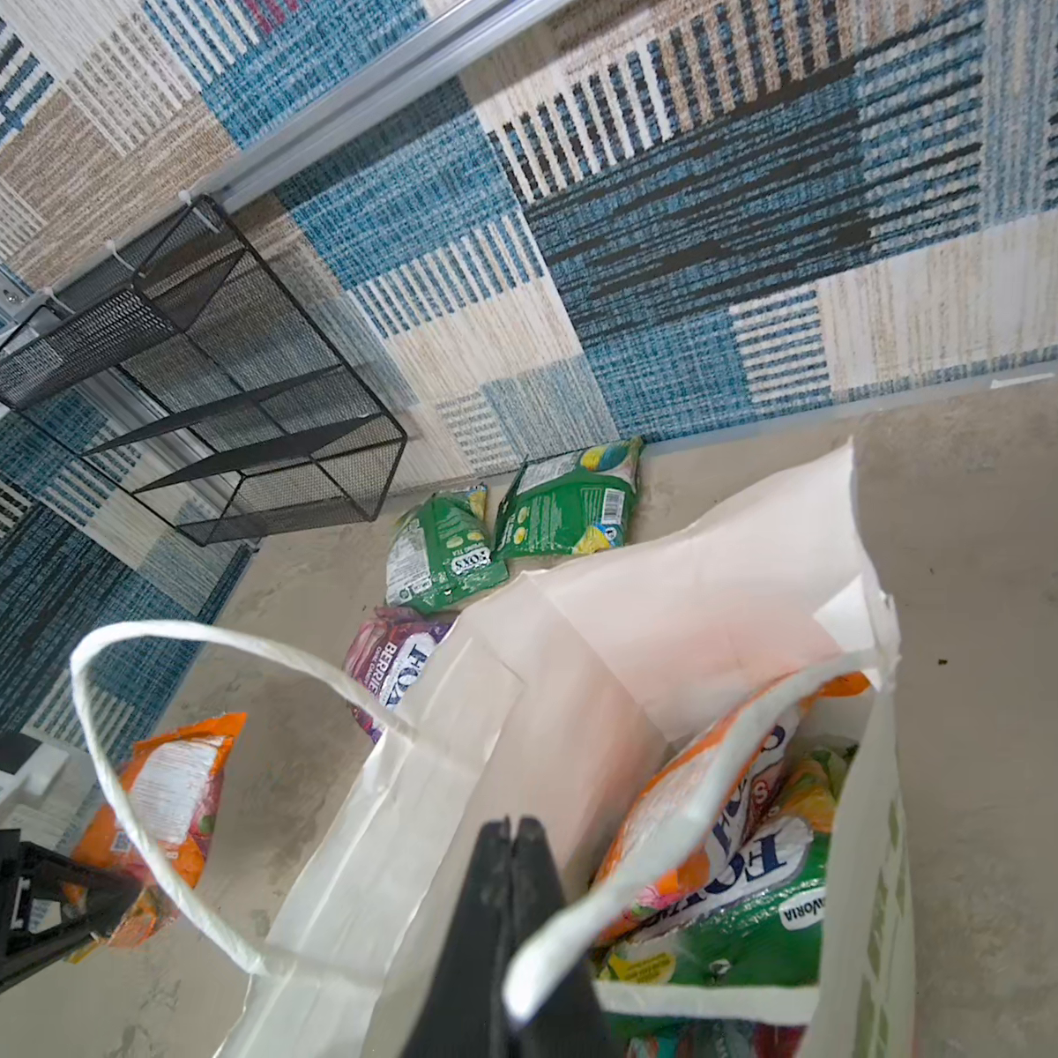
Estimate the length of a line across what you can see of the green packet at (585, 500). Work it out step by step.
Real size ≈ 14.7 cm
Endpoints: (498, 521), (637, 489)
Size in pixels = √((637 - 498)² + (521 - 489)²) = 143 px
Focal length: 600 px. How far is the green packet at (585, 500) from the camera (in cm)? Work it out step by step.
Distance = focal length · real size / size in pixels = 600 · 14.7 / 143 = 61.7 cm
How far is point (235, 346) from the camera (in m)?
0.71
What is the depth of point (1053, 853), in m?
0.30
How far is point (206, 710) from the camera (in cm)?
72.4
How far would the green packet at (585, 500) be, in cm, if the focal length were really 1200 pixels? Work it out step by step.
Distance = focal length · real size / size in pixels = 1200 · 14.7 / 143 = 123.4 cm
